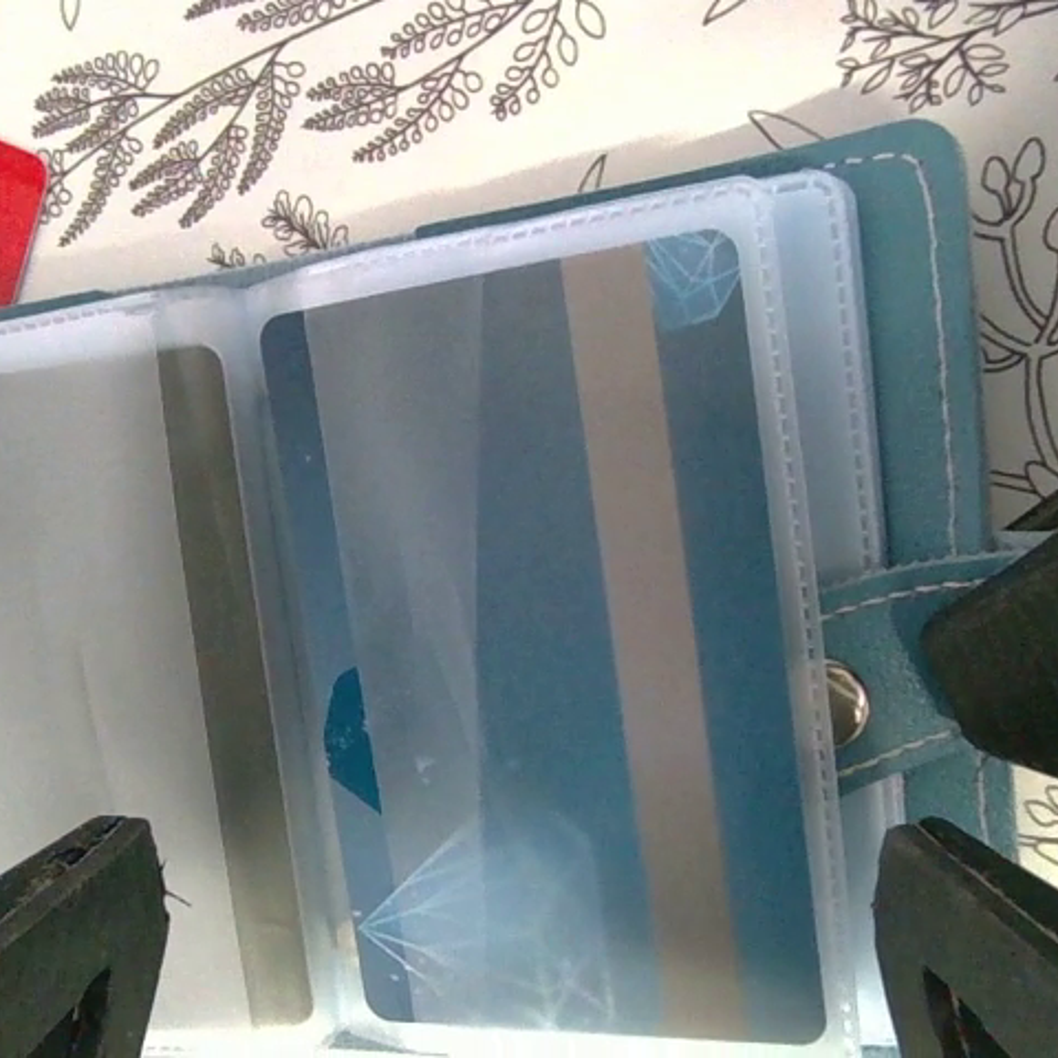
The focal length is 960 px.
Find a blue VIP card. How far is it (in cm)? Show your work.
Position in the image: (536, 578)
Opposite edges: (309, 694), (783, 633)
Span in pixels = √((783 - 309)² + (694 - 633)²) = 478 px
Real span ≈ 5.6 cm
Depth = focal length × real span / span in pixels = 960 × 5.6 / 478 = 11.2 cm
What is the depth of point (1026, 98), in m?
0.099
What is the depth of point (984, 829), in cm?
10.1
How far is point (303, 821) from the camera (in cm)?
11.8
